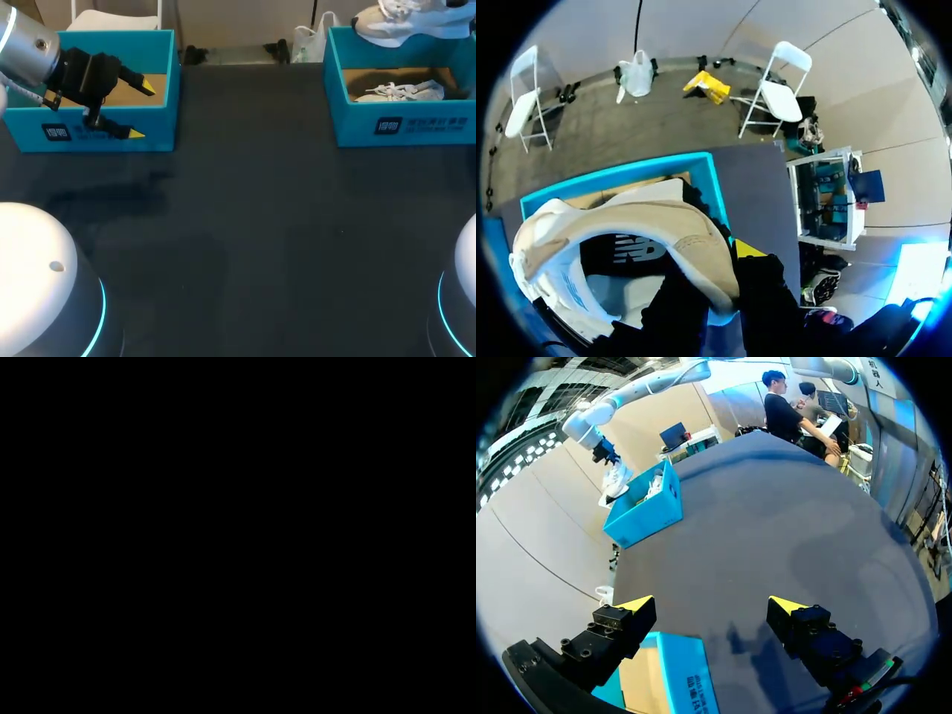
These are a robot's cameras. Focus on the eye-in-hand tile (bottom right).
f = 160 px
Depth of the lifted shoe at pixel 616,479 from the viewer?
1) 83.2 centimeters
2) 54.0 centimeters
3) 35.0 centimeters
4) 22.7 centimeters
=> 2)
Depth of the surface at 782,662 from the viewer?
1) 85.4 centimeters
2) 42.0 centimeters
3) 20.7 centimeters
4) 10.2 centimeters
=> 3)
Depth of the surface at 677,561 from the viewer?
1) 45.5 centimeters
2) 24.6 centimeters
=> 1)
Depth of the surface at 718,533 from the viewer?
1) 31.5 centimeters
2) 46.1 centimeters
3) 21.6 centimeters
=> 2)
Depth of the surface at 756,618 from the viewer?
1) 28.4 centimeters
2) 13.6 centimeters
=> 1)
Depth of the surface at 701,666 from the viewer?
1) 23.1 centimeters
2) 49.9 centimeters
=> 1)
